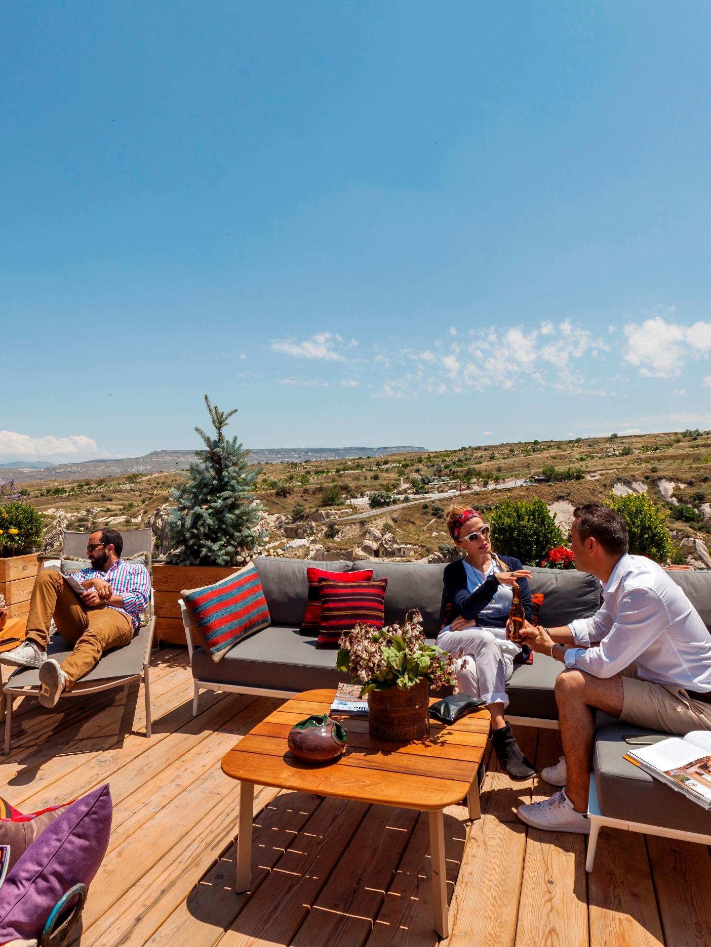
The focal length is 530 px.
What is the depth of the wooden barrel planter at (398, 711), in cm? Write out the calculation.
Opposite edges: (368, 711), (428, 711)
True span ≈ 24.8 cm
Apparent span = 428 - 368 = 60 px
Distance from the camera = focal length · true span / apparent span = 530 · 24.8 / 60 = 219.1 cm
